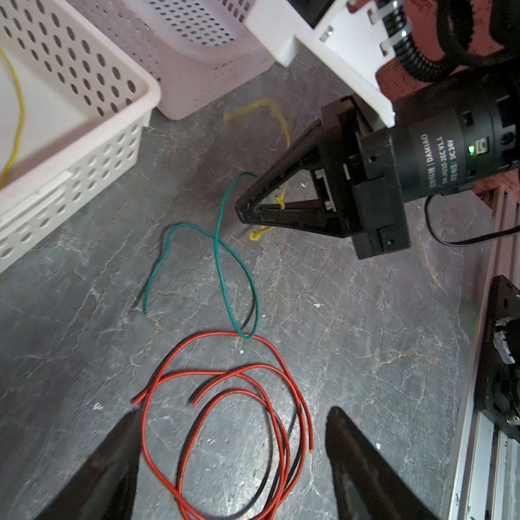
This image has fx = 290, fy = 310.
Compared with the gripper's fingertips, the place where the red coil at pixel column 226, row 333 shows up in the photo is higher.
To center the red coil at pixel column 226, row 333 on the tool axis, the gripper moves 0.01 m to the left and 0.08 m down.
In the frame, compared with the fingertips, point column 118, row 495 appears lower.
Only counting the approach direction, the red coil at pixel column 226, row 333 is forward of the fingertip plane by 0.13 m.
